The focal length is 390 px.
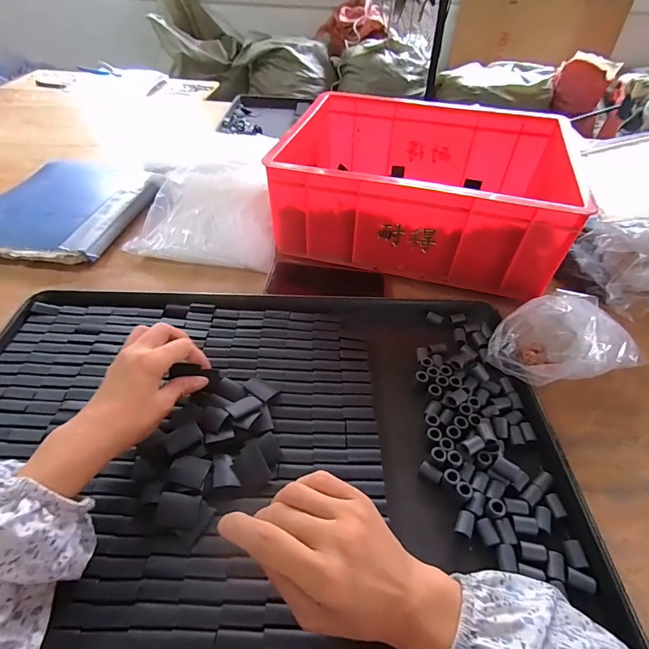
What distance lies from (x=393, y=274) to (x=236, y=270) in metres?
0.23

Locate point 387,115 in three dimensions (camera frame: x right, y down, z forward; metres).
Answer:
(0.110, -0.364, 0.675)

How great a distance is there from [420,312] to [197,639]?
1.292 ft

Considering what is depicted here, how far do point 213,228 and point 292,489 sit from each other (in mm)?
445

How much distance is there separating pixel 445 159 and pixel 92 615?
0.76 m

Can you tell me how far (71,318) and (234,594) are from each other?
14.61 inches

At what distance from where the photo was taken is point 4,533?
0.795ft

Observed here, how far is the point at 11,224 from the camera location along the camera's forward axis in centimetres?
60.6

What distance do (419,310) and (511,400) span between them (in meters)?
0.15

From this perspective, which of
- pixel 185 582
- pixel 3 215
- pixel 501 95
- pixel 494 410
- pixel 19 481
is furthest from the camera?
pixel 501 95

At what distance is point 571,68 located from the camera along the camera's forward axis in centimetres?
198.0

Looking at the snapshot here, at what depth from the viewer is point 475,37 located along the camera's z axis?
2253mm

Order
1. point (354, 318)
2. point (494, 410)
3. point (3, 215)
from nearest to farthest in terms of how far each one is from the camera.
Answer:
point (494, 410) → point (354, 318) → point (3, 215)

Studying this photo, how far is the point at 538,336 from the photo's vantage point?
1.467 feet

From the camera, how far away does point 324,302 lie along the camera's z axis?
0.50 meters

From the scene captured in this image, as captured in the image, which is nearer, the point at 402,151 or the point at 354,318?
the point at 354,318

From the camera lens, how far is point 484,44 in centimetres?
227.5

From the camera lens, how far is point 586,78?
198.6 centimetres

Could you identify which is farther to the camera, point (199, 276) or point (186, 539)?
point (199, 276)

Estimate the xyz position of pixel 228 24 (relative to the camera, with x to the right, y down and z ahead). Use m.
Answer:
(-0.579, -1.802, 2.328)

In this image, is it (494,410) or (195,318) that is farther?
(195,318)

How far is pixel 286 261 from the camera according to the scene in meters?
0.60

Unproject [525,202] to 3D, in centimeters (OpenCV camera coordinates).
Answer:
(22.7, -13.8, 43.9)
